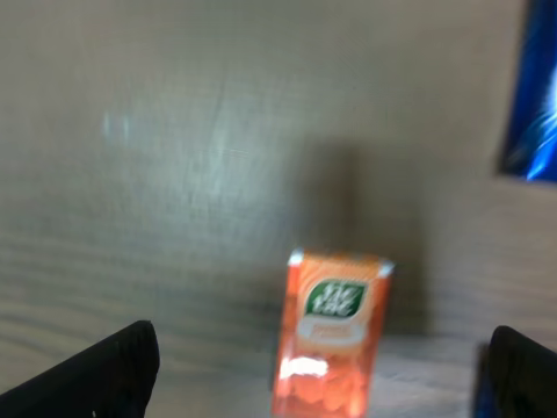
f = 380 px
hand lateral shift for the orange candy box located at <333, 331> (centimetres): right 0.5
